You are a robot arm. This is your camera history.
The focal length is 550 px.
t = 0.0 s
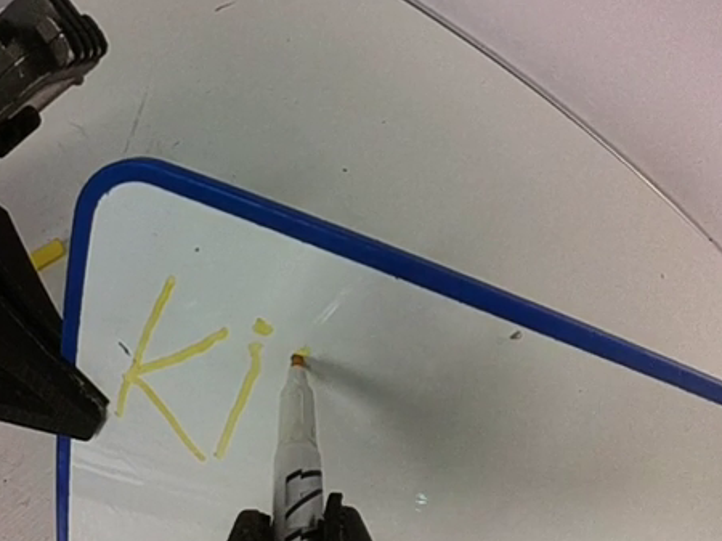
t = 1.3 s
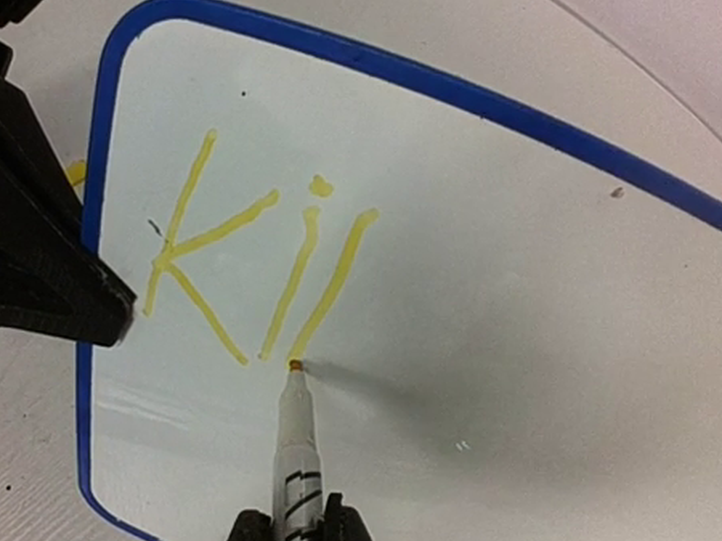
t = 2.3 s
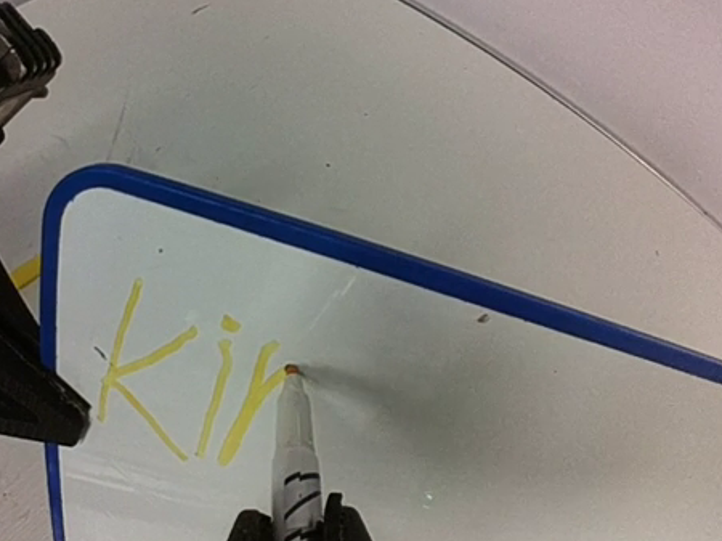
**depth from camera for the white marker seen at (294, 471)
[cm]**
10.1 cm.

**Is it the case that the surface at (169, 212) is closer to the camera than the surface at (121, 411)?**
Yes.

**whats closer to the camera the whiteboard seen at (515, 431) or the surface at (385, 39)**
The whiteboard seen at (515, 431).

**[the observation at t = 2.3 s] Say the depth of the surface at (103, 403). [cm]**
15.4 cm.

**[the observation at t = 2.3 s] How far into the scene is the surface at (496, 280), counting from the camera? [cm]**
39.0 cm.

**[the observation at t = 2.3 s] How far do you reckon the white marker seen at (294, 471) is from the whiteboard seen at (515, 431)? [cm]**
6.9 cm.

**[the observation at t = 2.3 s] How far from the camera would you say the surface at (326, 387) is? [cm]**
14.2 cm.

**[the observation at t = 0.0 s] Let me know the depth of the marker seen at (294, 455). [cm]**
10.5 cm.

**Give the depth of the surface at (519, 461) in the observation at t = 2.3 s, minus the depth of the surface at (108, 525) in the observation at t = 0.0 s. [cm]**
-3.7 cm.

